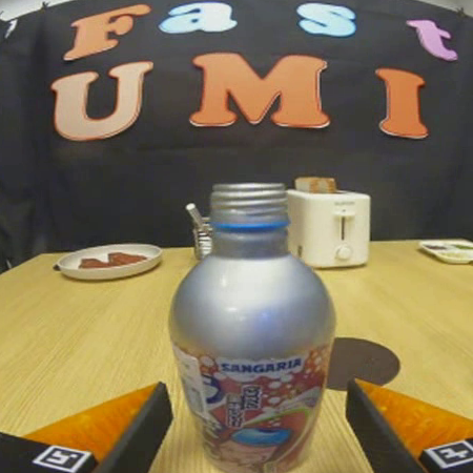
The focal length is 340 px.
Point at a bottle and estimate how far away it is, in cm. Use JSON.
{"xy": [251, 342], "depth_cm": 11.3}
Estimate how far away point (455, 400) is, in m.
0.193
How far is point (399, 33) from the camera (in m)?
0.611
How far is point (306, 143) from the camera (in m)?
0.715
